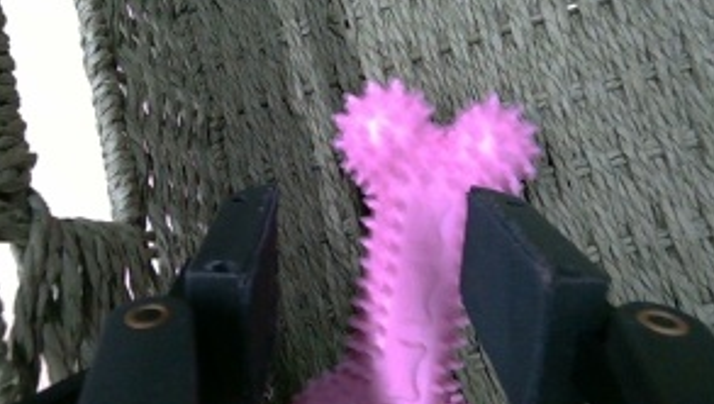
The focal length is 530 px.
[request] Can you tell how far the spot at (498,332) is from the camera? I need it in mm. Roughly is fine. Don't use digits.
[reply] Eighty-four millimetres.
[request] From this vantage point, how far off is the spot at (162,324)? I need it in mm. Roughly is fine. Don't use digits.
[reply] Sixty-five millimetres.
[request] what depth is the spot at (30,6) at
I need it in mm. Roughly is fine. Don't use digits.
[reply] Two hundred seven millimetres.
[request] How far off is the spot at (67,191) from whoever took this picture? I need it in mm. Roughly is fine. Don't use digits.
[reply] Two hundred two millimetres.
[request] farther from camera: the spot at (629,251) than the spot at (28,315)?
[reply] Yep.
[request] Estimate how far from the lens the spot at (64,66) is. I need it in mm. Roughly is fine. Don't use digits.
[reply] Two hundred four millimetres.
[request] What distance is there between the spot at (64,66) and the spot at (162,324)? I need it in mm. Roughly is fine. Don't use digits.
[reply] One hundred eighty-two millimetres.
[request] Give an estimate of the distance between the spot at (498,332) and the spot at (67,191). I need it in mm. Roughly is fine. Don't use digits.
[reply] One hundred eighty-two millimetres.
